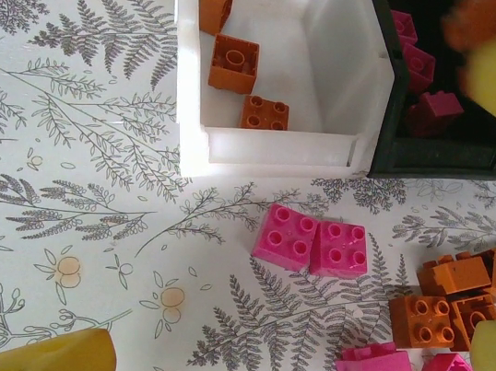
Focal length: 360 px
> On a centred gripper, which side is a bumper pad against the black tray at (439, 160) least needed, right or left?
Left.
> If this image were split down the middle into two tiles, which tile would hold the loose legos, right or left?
Right.
